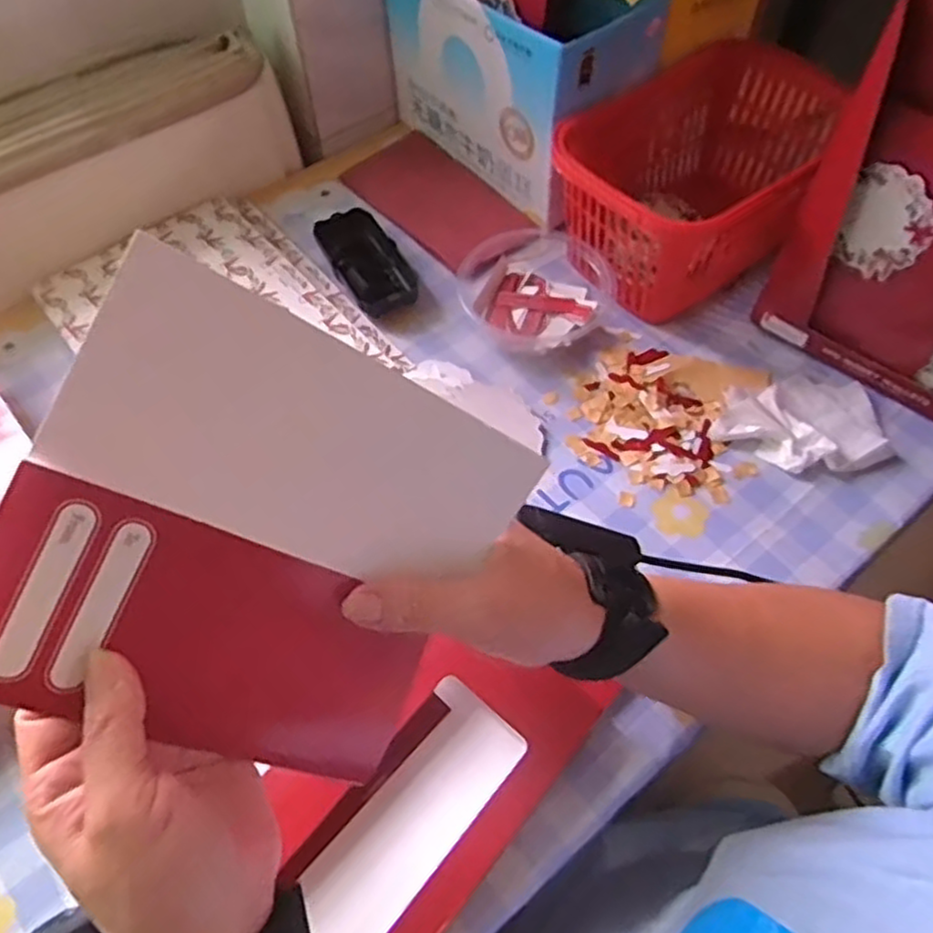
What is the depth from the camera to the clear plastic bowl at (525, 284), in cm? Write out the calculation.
Edges: (457, 291), (613, 291)
Real size parallel to the image plane: about 12.2 cm
Size in pixels = 613 - 457 = 156 px
Focal length: about 720 px
Distance = focal length * real size / size in pixels = 720 * 12.2 / 156 = 56.3 cm
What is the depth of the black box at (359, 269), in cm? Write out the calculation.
Edges: (335, 213), (399, 311)
Real size parallel to the image plane: about 9.6 cm
Size in pixels = sqrt((399 - 335)^2 + (311 - 213)^2) = 117 px
Distance = focal length * real size / size in pixels = 720 * 9.6 / 117 = 59.1 cm
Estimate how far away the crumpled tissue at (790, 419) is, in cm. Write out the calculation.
Edges: (709, 433), (880, 425)
Real size parallel to the image plane: about 12.0 cm
Size in pixels = sqrt((880 - 709)^2 + (433 - 425)^2) = 171 px
Distance = focal length * real size / size in pixels = 720 * 12.0 / 171 = 50.5 cm
